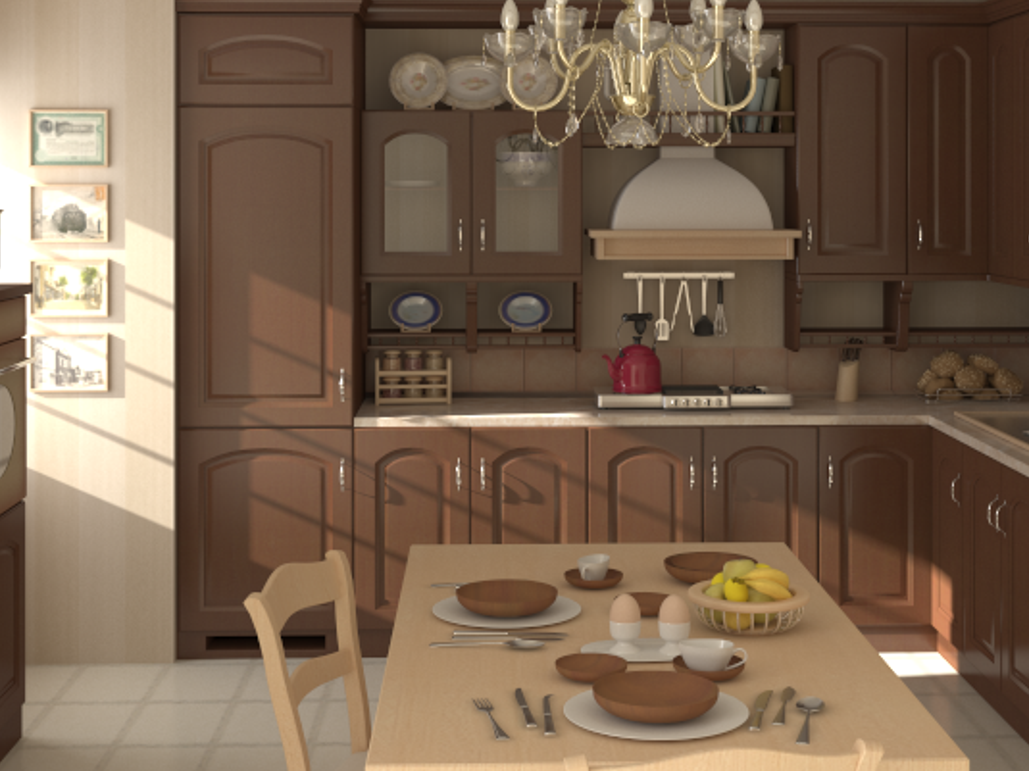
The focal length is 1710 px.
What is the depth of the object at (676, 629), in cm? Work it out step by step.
Edges: (667, 595), (676, 654)
Real size ≈ 10.9 cm
Size in pixels = √((676 - 667)² + (654 - 595)²) = 60 px
Distance = focal length · real size / size in pixels = 1710 · 10.9 / 60 = 310.6 cm
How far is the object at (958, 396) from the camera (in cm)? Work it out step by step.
Edges: (924, 400), (1017, 397)
Real size ≈ 34.8 cm
Size in pixels = √((1017 - 924)² + (400 - 397)²) = 93 px
Distance = focal length · real size / size in pixels = 1710 · 34.8 / 93 = 639.9 cm
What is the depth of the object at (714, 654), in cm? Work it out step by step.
Edges: (674, 657), (745, 656)
Real size ≈ 12.4 cm
Size in pixels = √((745 - 674)² + (657 - 656)²) = 71 px
Distance = focal length · real size / size in pixels = 1710 · 12.4 / 71 = 298.6 cm
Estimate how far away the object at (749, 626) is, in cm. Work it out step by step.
Edges: (716, 624), (784, 631)
Real size ≈ 13.3 cm
Size in pixels = √((784 - 716)² + (631 - 624)²) = 68 px
Distance = focal length · real size / size in pixels = 1710 · 13.3 / 68 = 334.5 cm
